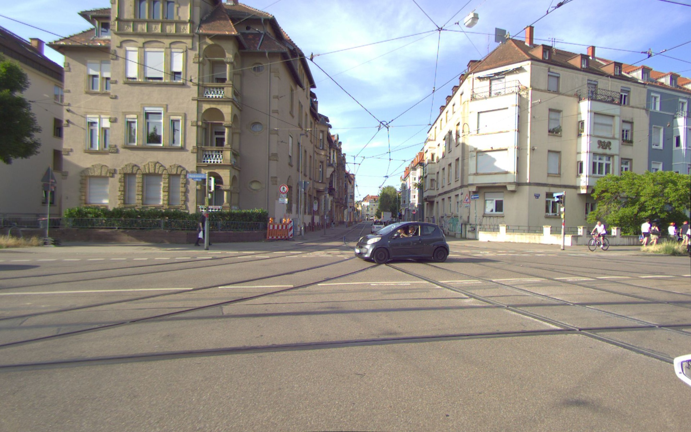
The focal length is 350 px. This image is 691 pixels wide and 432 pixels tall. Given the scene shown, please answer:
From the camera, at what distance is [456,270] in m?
10.2

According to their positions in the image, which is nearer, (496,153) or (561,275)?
(561,275)

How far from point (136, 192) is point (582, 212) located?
35.4m

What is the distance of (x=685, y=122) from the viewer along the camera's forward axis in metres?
34.2

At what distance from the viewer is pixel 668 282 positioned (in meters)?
9.09

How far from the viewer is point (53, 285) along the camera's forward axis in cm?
681

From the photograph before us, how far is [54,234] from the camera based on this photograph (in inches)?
631

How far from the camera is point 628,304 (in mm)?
6527

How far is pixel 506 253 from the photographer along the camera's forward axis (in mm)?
15896

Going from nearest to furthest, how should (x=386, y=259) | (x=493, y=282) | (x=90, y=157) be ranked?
(x=493, y=282) < (x=386, y=259) < (x=90, y=157)

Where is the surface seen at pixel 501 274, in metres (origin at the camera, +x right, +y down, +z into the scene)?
(4.19, 1.47, 9.66)

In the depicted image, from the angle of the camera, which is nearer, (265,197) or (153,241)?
(153,241)

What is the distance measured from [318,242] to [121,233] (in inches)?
403

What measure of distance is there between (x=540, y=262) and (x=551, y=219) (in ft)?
66.4

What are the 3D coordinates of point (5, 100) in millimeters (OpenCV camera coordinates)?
(-14474, -4818, 14993)

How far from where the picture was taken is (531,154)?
29.1 m

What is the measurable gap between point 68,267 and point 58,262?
1199 millimetres

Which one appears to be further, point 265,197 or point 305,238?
point 265,197

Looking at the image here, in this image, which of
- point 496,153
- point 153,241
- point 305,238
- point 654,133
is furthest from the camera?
point 654,133

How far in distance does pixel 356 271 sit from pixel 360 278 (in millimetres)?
1054

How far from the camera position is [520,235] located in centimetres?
2524

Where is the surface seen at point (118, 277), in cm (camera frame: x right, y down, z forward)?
(-497, 123, 768)

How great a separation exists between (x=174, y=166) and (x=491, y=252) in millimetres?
19228
